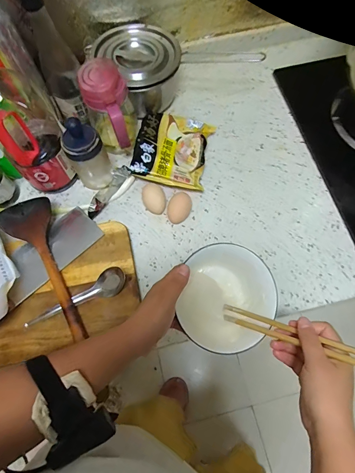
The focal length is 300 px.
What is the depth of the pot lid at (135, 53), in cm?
58.9
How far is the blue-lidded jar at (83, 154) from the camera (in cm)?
53.0
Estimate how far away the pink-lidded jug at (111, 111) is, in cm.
55.1
